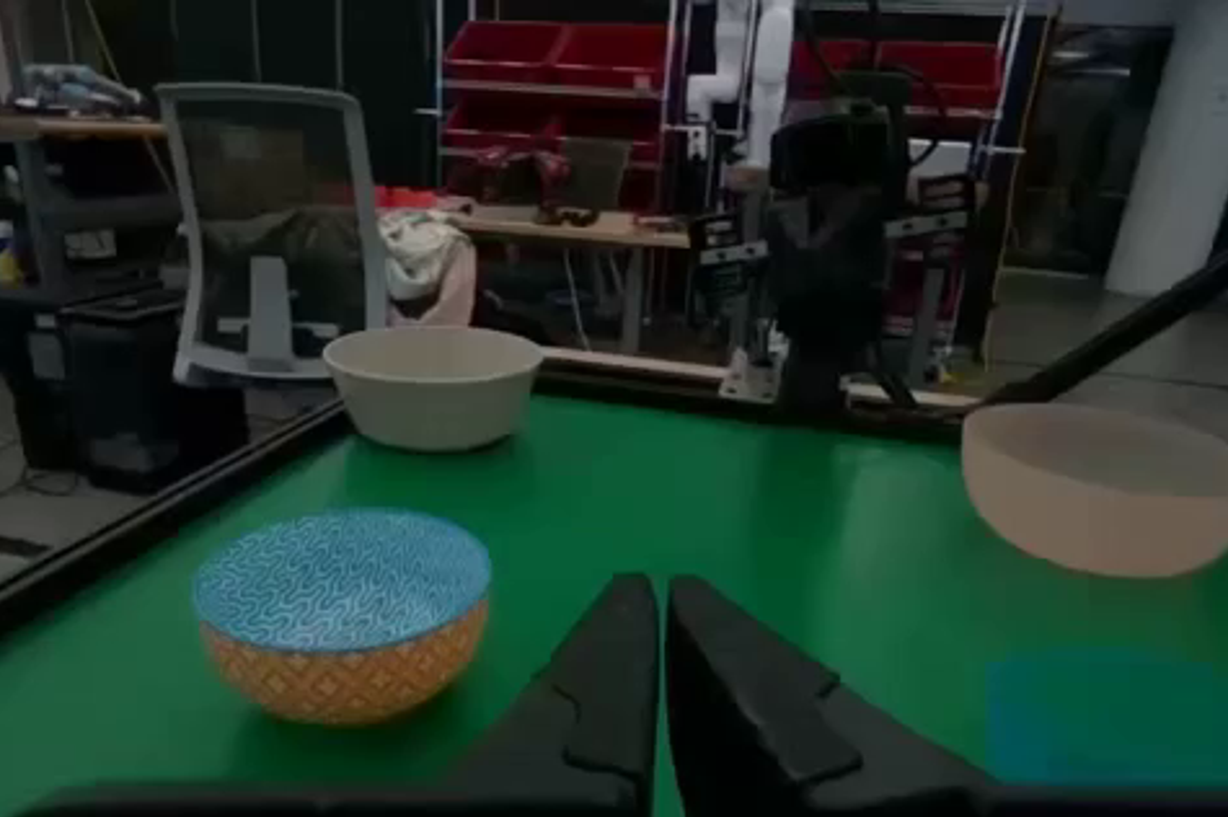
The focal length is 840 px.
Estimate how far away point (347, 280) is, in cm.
219.7
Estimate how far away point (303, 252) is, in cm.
219.7
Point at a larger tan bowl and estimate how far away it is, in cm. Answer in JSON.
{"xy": [1123, 495], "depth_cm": 48.0}
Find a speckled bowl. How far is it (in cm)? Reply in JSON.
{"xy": [342, 598], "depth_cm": 36.7}
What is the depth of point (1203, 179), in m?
4.51
